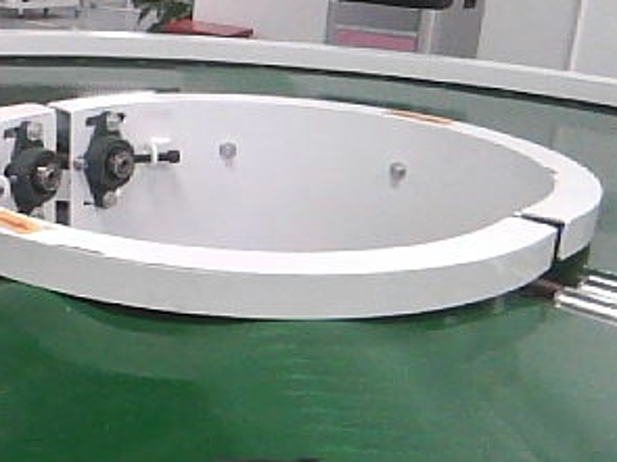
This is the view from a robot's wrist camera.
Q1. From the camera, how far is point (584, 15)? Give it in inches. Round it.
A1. 139 in

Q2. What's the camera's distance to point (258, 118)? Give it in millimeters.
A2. 1171 mm

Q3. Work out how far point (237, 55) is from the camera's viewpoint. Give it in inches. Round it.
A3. 65 in

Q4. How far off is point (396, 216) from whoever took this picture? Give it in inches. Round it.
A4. 45 in

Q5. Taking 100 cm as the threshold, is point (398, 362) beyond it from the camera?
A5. no

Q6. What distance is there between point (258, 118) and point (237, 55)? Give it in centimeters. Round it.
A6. 51 cm

